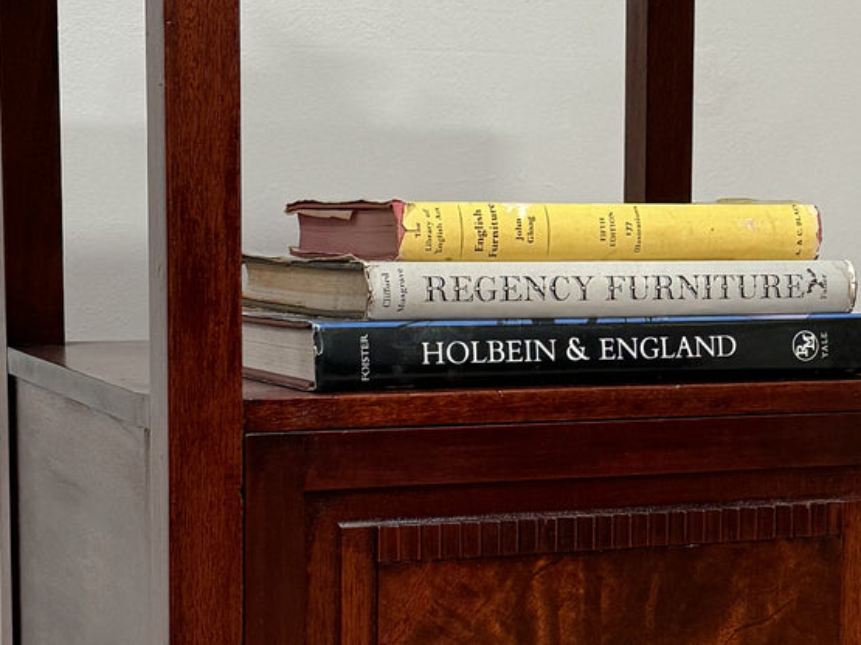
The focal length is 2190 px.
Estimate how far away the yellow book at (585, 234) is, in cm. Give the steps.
Edges: (299, 231), (821, 231)
Actual size: about 35.2 cm
Apparent size = 821 - 299 = 522 px
Distance = focal length * actual size / apparent size = 2190 * 35.2 / 522 = 147.7 cm
